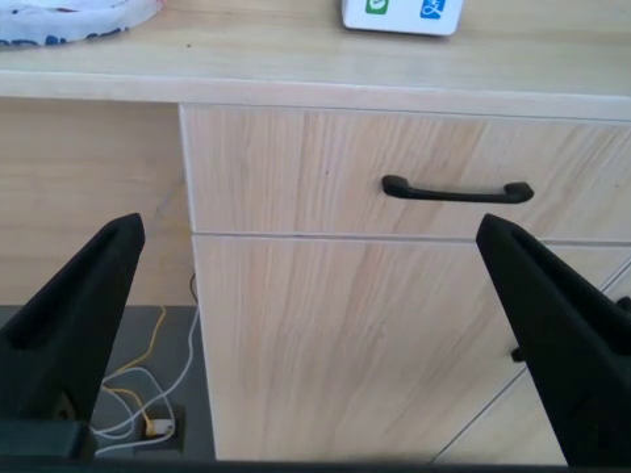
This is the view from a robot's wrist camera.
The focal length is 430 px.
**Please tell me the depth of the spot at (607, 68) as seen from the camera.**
372 mm.

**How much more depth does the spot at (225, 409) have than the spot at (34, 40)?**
381 mm.

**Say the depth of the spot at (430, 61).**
341 mm.

